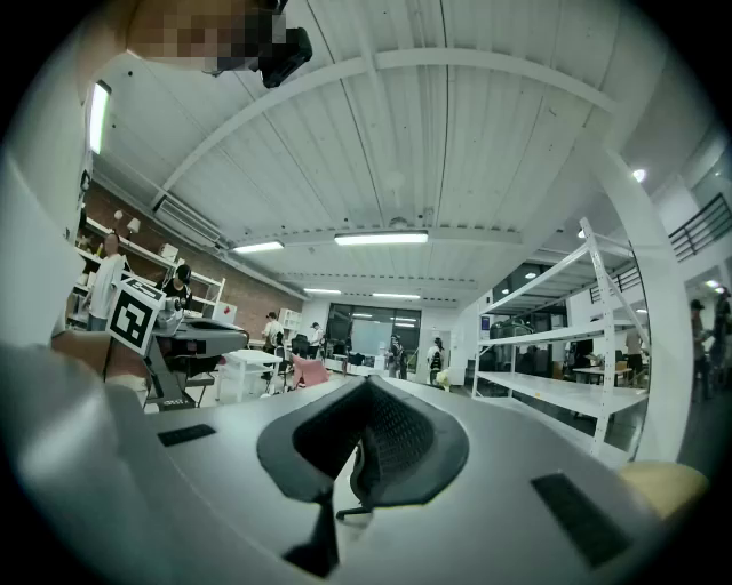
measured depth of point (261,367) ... 7.8 ft.
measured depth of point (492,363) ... 14.3 ft.
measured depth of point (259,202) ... 6.9 ft.
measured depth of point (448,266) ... 10.7 ft.
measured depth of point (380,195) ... 6.1 ft.
